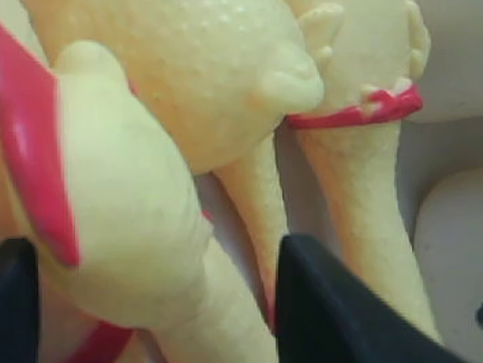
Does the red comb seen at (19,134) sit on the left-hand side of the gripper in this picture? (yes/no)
Yes
